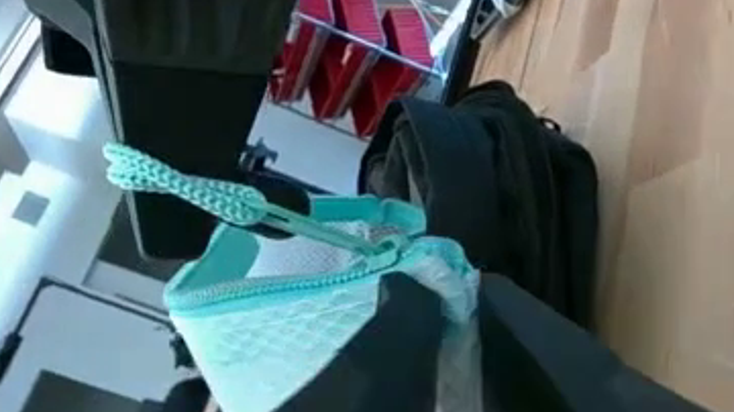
Input: Let me know the depth of point column 631, row 131. (Unit: cm)
Output: Close to 32.5 centimeters.
Input: Say the depth of point column 535, row 96. (Unit: cm)
Output: I'd estimate 47.6 centimeters.
Input: What's the camera's distance to point column 620, row 335 (cm)?
Output: About 27.0 centimeters from the camera.
Input: Could you check if point column 54, row 202 is closer to the camera than 200 centimeters? (yes/no)
Output: no
Input: checking depth order, point column 722, row 209 or point column 51, row 349 nearer the camera?
Output: Point column 722, row 209 is closer to the camera.
